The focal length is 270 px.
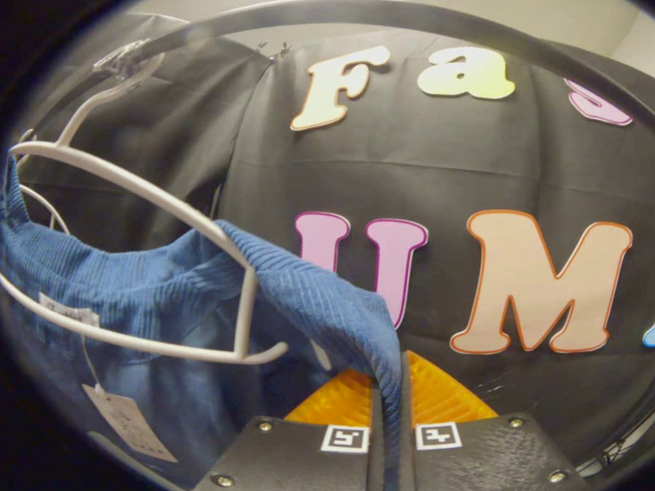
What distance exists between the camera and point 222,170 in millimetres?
775

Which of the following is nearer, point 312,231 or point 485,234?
point 485,234

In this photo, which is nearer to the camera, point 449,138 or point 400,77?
point 449,138

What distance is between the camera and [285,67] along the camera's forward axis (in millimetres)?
796

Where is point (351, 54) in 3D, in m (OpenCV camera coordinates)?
(0.026, -0.713, 0.638)

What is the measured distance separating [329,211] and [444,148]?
29.0 centimetres

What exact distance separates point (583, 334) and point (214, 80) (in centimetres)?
132.6

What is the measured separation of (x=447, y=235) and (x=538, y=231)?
0.17 metres

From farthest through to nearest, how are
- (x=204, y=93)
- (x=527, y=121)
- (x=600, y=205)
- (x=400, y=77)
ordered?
1. (x=204, y=93)
2. (x=400, y=77)
3. (x=527, y=121)
4. (x=600, y=205)

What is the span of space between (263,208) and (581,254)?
0.74 metres

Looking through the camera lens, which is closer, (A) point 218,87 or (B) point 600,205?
(B) point 600,205

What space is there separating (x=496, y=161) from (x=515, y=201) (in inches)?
3.87

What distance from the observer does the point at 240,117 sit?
80.6cm

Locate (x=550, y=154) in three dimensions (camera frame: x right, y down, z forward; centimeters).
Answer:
(42.3, -21.2, 33.8)

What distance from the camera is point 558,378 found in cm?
29.1

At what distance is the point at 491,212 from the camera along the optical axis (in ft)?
1.18

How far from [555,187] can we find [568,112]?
243 mm

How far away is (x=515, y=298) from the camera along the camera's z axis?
13.58 inches

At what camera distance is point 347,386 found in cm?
9.7

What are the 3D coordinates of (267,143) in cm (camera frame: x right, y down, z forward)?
(-19.6, -34.7, 72.7)

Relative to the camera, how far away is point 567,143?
319 millimetres

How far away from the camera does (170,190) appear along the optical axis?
2.170 ft

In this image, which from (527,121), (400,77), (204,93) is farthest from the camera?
(204,93)
